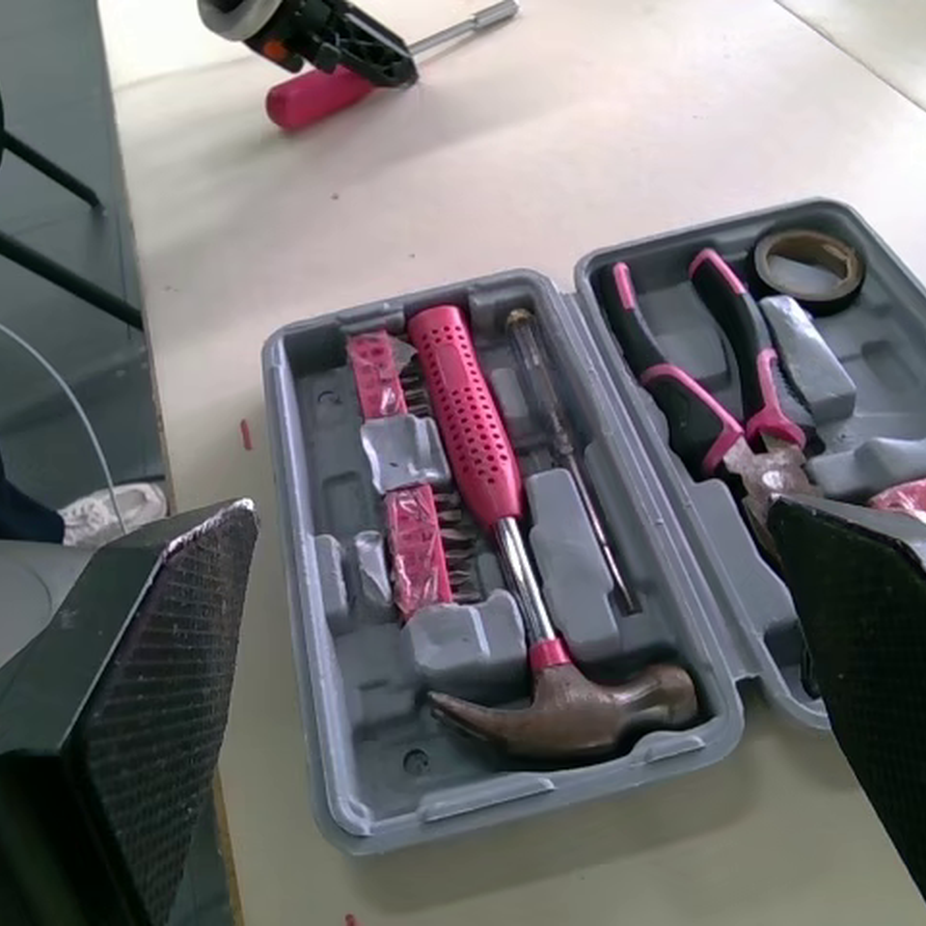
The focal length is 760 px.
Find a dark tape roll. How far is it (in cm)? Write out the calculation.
Position in the image: (807, 294)
Opposite edges: (756, 243), (860, 290)
Size in pixels = sqrt((860 - 756)^2 + (290 - 243)^2) = 114 px
Real size ≈ 4.4 cm
Depth = focal length * real size / size in pixels = 760 * 4.4 / 114 = 29.3 cm
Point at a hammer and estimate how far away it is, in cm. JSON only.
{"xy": [473, 454], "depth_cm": 26.1}
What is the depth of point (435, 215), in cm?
36.6
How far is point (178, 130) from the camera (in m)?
0.431
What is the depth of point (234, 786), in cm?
22.8
